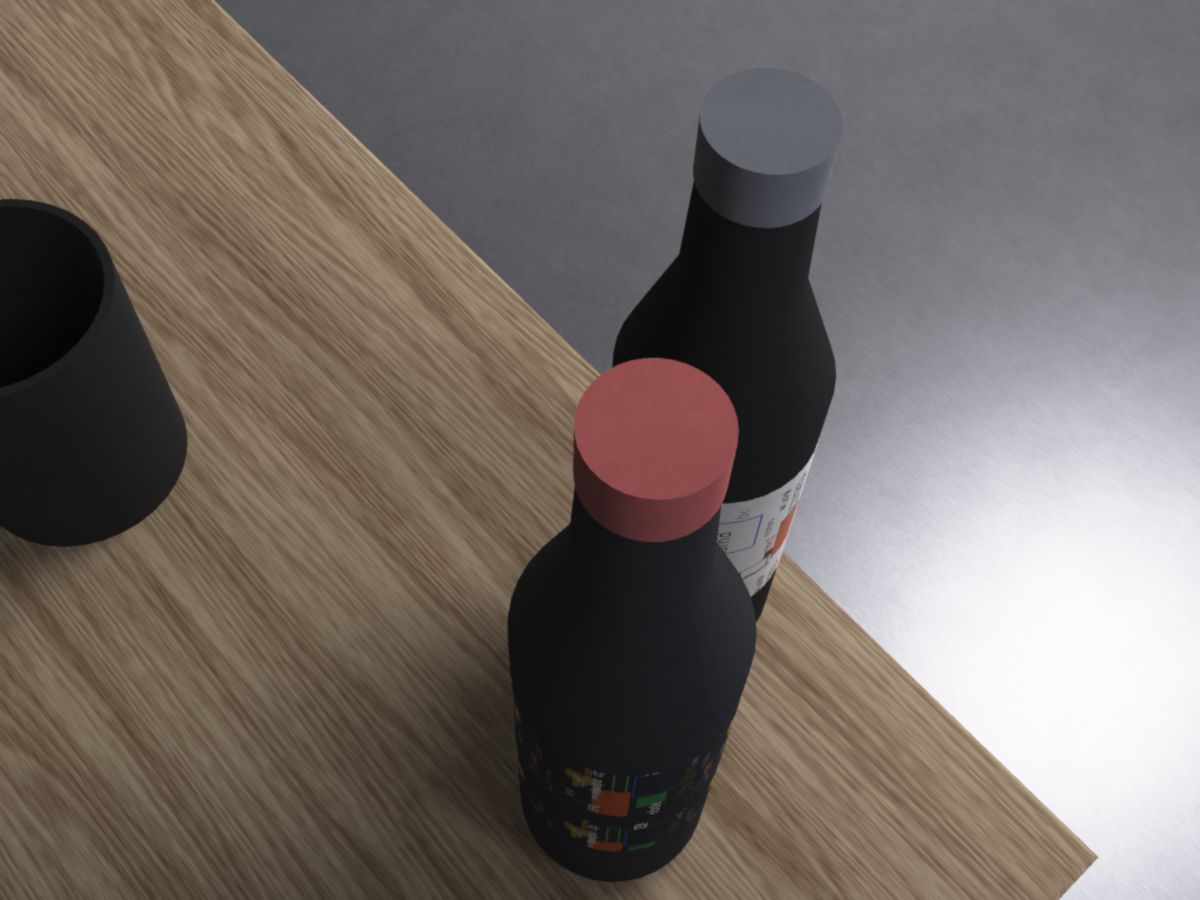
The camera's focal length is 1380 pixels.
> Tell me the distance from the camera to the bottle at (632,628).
29.1cm, roughly.
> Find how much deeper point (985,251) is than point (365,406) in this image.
Point (985,251) is farther by 96.1cm.
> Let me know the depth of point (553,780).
Around 36.2cm.
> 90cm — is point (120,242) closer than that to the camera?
Yes
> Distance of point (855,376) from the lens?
About 139.8cm.
